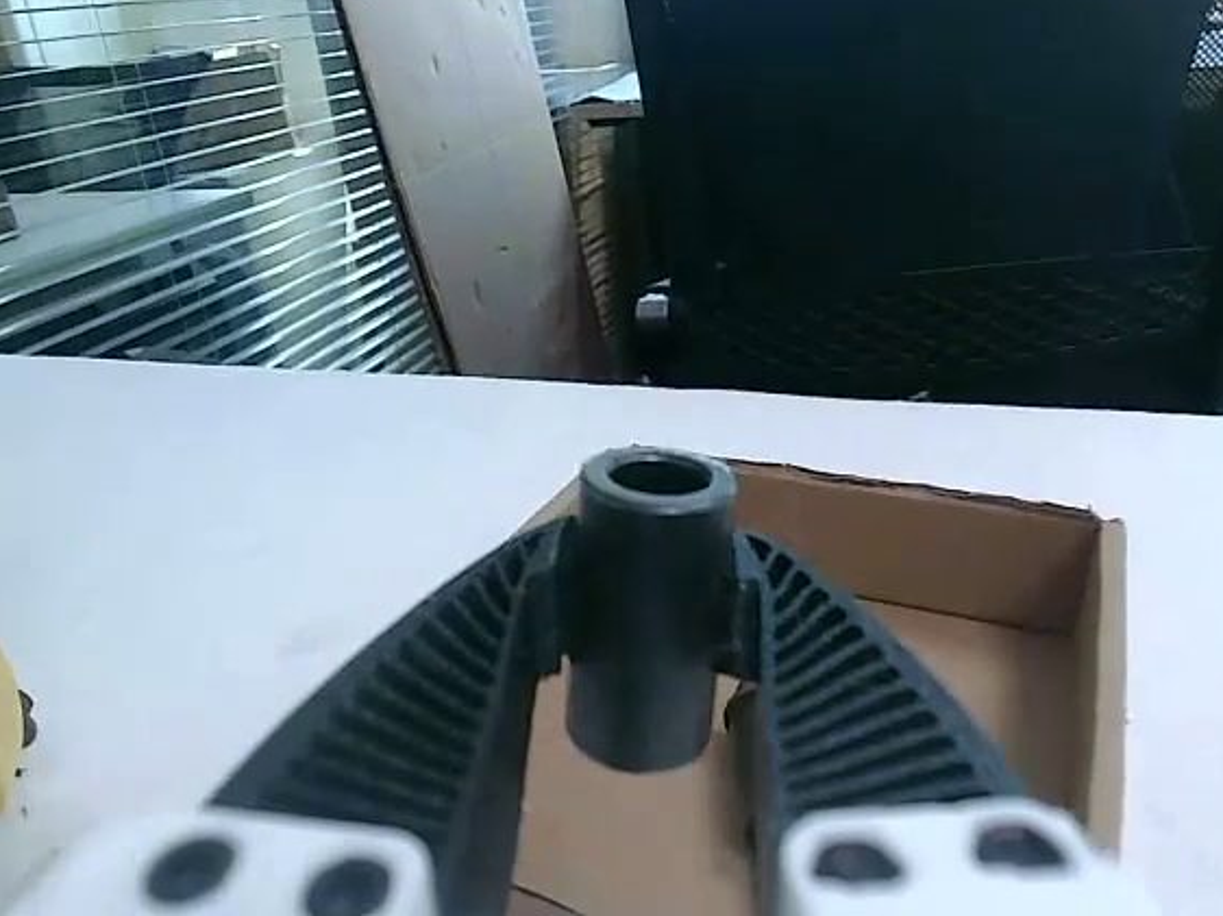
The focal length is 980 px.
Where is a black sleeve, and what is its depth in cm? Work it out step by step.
Position in the image: (653, 638)
Endpoints: (636, 770), (660, 449)
Apparent size = √((660 − 636)² + (770 − 449)²) = 322 px
Real size ≈ 4.1 cm
Depth = focal length × real size ÷ apparent size = 980 × 4.1 ÷ 322 = 12.5 cm
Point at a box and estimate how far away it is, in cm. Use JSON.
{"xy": [952, 545], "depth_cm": 28.1}
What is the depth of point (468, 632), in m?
0.105
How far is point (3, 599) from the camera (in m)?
0.352
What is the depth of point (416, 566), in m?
0.348
